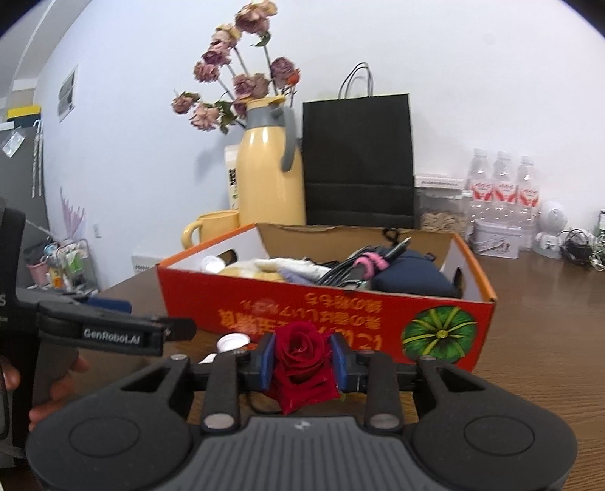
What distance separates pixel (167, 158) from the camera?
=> 92.3 centimetres.
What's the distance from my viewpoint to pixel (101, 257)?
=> 137.9 centimetres.
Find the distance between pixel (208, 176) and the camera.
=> 87.7 centimetres.
